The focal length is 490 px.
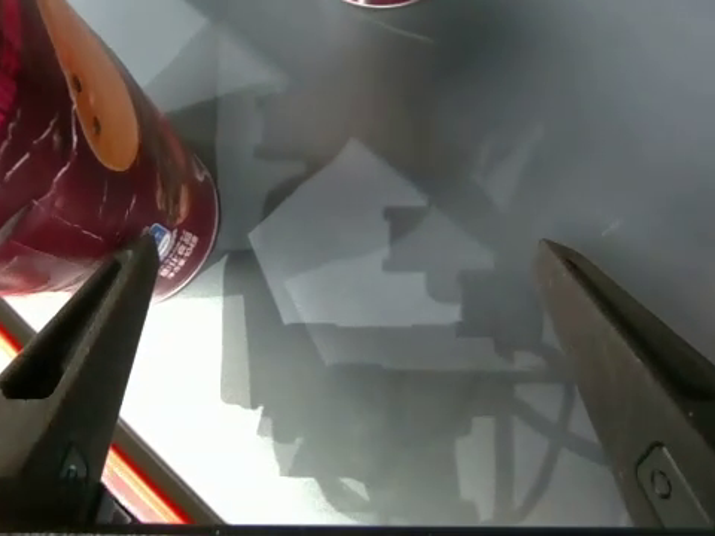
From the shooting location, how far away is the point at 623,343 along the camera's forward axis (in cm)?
9.0

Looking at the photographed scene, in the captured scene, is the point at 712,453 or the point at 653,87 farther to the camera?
the point at 653,87

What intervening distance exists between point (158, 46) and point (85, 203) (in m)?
0.137

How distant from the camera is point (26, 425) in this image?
6.6cm

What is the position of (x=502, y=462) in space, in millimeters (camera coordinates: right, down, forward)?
(52, 70, 180)

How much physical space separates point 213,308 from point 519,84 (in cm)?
15.6

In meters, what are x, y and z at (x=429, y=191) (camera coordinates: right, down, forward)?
(0.029, -0.031, 0.198)

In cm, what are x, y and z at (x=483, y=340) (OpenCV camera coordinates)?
(4.7, 2.7, 18.8)

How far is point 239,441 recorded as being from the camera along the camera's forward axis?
0.172 m

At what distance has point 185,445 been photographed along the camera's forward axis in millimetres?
171

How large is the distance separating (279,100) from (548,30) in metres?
0.121

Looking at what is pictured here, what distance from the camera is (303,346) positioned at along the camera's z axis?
180 mm

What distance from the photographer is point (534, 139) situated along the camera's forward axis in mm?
207

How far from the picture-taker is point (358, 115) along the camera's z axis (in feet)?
0.658

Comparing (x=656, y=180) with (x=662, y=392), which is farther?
(x=656, y=180)

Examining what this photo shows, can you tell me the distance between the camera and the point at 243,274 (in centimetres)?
18.3

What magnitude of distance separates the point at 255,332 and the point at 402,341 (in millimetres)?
55

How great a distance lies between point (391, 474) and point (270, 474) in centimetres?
4.3

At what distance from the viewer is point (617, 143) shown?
0.210 meters

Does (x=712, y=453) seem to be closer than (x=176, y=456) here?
Yes

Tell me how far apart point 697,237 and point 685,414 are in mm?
159
